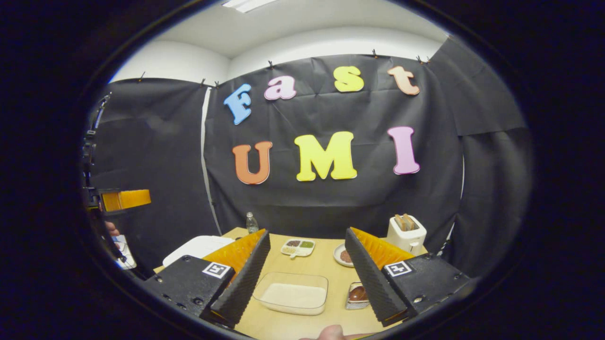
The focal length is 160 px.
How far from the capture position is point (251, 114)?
971 mm

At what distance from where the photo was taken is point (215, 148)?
98.5cm

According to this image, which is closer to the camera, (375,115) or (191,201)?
(375,115)

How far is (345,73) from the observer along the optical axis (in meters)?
0.836

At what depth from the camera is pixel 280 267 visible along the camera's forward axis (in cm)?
53.6

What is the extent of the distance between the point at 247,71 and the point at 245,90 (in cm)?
44.4

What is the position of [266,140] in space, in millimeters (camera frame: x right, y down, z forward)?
(-251, -242, 970)

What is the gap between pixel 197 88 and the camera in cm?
83.4

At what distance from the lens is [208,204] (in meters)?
0.979

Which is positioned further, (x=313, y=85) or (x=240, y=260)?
(x=313, y=85)

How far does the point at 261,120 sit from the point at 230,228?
38.04 inches

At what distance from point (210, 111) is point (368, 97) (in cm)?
119.3

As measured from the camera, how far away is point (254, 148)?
964 millimetres

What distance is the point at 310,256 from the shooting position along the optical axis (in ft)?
2.000

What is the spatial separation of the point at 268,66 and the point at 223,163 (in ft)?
3.331

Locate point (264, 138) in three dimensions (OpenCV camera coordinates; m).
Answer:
(-0.266, -0.258, 0.972)

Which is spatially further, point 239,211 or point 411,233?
point 239,211

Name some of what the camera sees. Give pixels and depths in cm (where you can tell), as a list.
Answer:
- clear rice tray [291,293]
- divided dish [297,247]: 68.7 cm
- white toaster [406,235]: 41.1 cm
- small plate [344,256]: 56.5 cm
